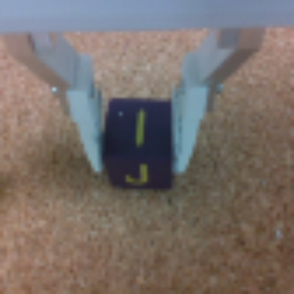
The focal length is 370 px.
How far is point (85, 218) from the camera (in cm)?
19.2
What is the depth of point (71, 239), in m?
0.186
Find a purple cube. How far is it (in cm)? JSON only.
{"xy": [138, 152], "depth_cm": 17.5}
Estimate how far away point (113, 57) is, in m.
0.251
